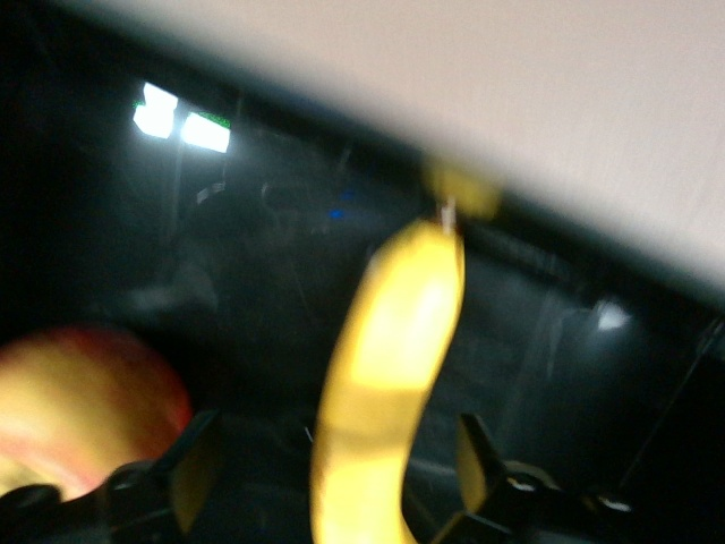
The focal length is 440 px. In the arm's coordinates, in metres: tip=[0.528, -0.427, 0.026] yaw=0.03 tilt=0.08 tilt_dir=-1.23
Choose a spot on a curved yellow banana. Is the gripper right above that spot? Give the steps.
Curved yellow banana: pixel (393, 340)
Spot straight below the gripper: (338, 442)
Gap right in the picture: about 0.019 m
Gap up in the picture: about 0.043 m
Picture right, in the arm's axes = (cos(yaw), sin(yaw)) = (cos(0.03), sin(0.03)) = (1.000, 0.030)
Picture up, in the arm's axes = (-sin(yaw), cos(yaw)) = (-0.030, 1.000)
Move = gap right * picture right + gap up * picture up = 0.019 * (1.000, 0.030) + 0.043 * (-0.030, 1.000) = (0.018, 0.044) m
New position = tip + move = (0.528, -0.427) + (0.018, 0.044) = (0.546, -0.383) m
Distance to move = sqrt(0.018^2 + 0.044^2) = 0.048 m
Lined up (within 0.02 m)? 0.048 >= 0.02, so no
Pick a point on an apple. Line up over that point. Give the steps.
Apple: pixel (94, 402)
Spot straight below the gripper: (338, 442)
Gap right in the picture: about -0.071 m
Gap up in the picture: about 0.031 m
Picture right, in the arm's axes = (cos(yaw), sin(yaw)) = (cos(0.03), sin(0.03)) = (1.000, 0.030)
Picture up, in the arm's axes = (-sin(yaw), cos(yaw)) = (-0.030, 1.000)
Move = gap right * picture right + gap up * picture up = -0.071 * (1.000, 0.030) + 0.031 * (-0.030, 1.000) = (-0.072, 0.029) m
New position = tip + move = (0.528, -0.427) + (-0.072, 0.029) = (0.456, -0.398) m
Distance to move = sqrt((-0.072)^2 + 0.029^2) = 0.078 m
Lined up before the move (within 0.02 m)? 0.078 >= 0.02, so no
